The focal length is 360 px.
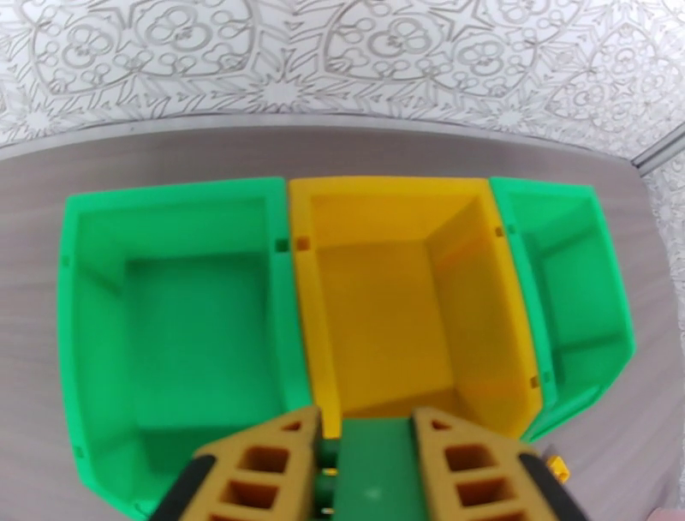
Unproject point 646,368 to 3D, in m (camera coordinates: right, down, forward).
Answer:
(0.362, 0.150, 0.309)

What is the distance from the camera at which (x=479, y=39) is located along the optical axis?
240 millimetres

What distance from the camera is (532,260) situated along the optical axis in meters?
0.294

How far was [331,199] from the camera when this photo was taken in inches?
7.05

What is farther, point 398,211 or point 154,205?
point 398,211

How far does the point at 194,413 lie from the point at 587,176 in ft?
1.558

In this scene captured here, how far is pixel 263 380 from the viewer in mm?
204

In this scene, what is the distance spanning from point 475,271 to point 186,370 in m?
0.190

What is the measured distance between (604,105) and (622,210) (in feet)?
0.477

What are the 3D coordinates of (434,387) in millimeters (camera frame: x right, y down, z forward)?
(53, 96, 231)

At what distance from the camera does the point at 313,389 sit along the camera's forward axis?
0.139 m

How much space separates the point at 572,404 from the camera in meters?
0.209

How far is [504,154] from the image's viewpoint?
333 millimetres

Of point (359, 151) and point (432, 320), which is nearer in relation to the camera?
point (432, 320)

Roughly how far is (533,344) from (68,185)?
1.126 ft

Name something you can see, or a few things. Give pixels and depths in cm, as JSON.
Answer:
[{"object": "yellow-orange container", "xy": [385, 282], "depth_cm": 24.7}]

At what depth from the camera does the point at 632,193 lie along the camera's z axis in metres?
0.407

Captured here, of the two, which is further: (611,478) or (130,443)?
(611,478)
